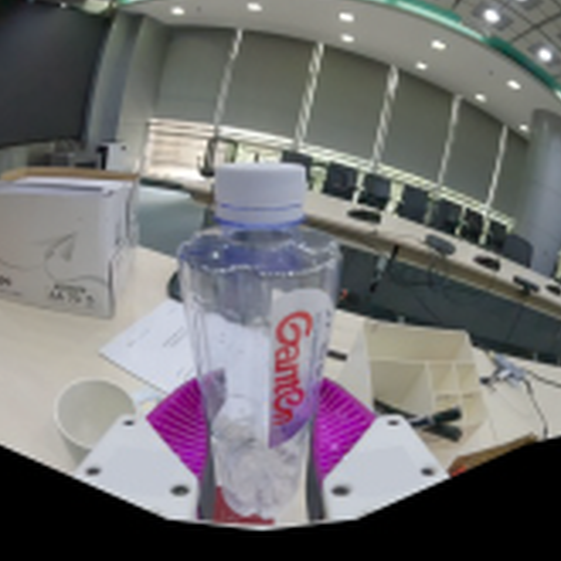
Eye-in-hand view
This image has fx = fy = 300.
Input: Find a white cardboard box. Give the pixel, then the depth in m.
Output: (59, 236), 0.36 m
